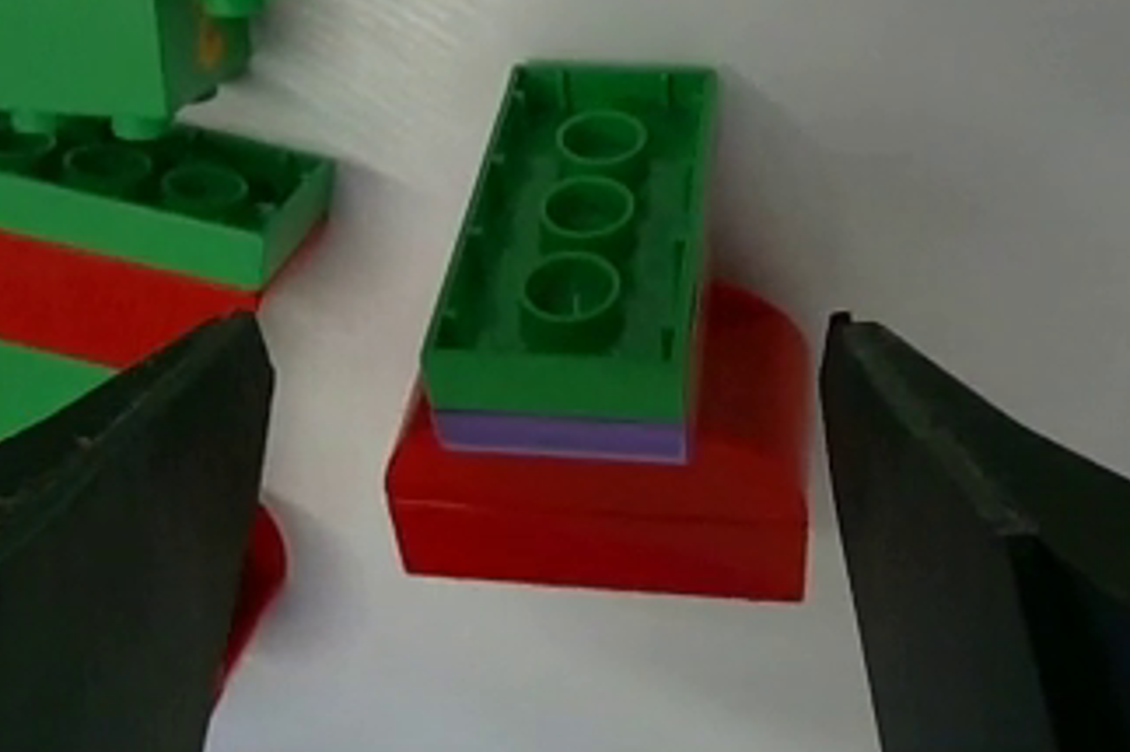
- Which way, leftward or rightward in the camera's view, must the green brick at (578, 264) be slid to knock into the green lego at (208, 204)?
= leftward
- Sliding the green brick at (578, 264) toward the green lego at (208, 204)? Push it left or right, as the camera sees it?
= left
